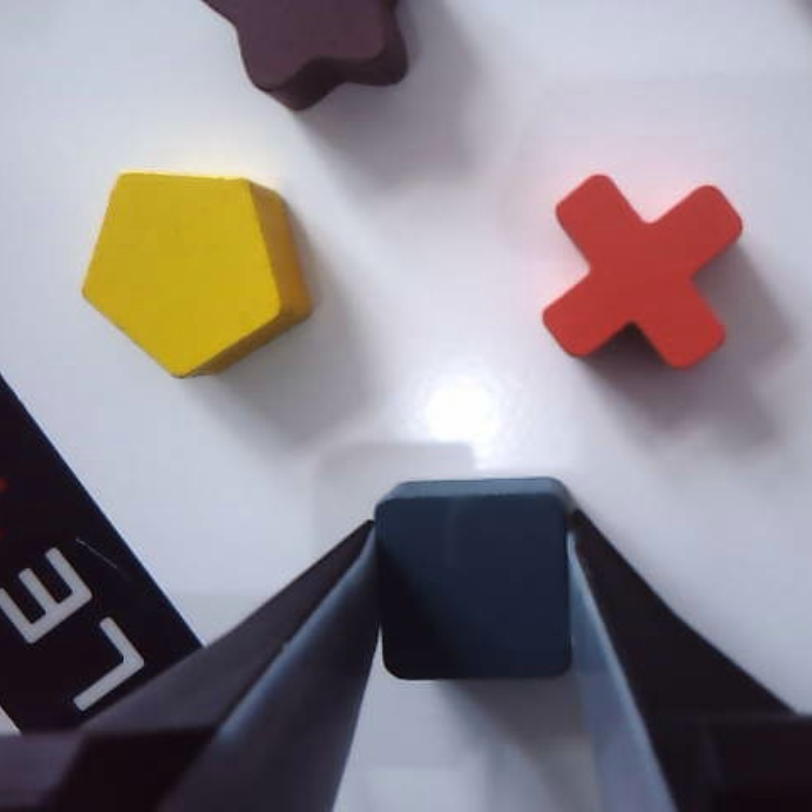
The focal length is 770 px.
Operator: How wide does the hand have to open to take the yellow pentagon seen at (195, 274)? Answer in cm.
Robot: About 3.6 centimeters, judging by the image.
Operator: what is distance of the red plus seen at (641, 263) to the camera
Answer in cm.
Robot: 12.0 centimeters, roughly.
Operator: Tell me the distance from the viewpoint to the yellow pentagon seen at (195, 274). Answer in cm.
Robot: Looks like 13.0 centimeters.
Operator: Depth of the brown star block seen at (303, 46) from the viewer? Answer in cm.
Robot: Depth: 12.3 centimeters.
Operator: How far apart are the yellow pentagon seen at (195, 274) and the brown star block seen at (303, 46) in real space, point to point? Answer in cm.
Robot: It's about 4.1 centimeters.
